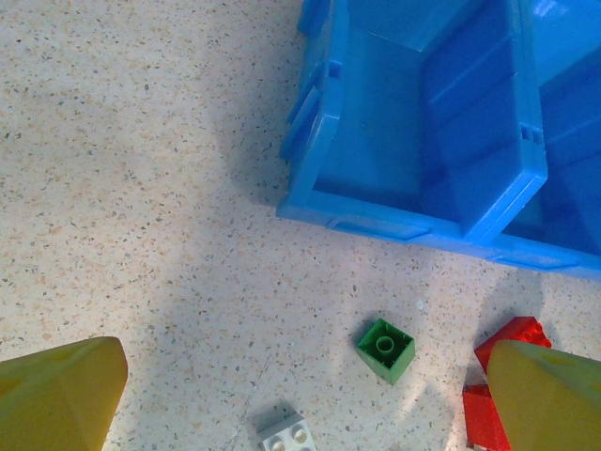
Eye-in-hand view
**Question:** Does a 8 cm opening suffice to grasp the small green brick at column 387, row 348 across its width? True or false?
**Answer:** True.

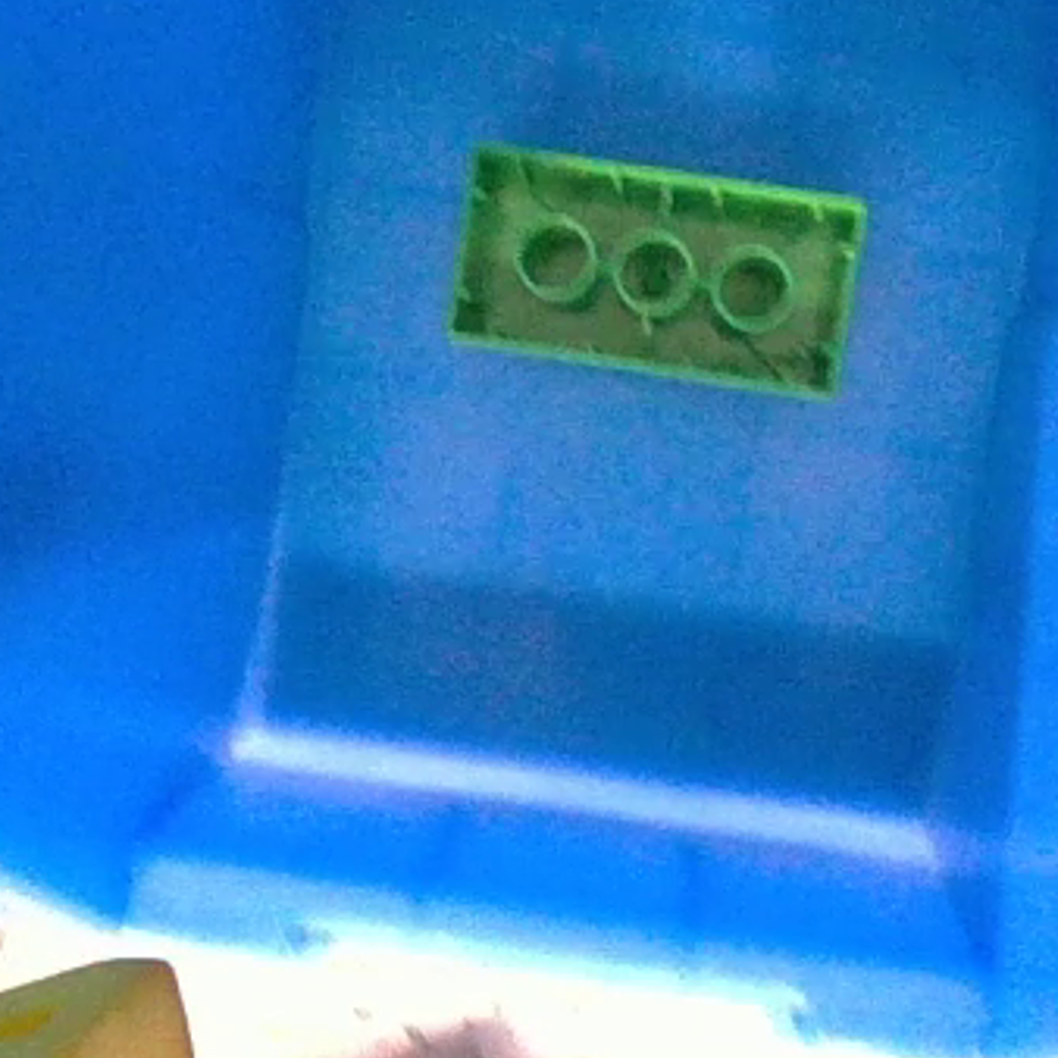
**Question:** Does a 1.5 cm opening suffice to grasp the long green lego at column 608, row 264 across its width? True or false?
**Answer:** False.

